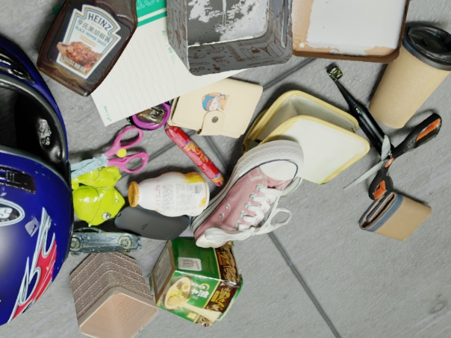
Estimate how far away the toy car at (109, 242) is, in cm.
96.9
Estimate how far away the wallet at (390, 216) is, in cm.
121.0
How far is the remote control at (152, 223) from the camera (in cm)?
99.9
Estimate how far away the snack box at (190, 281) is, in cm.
106.3
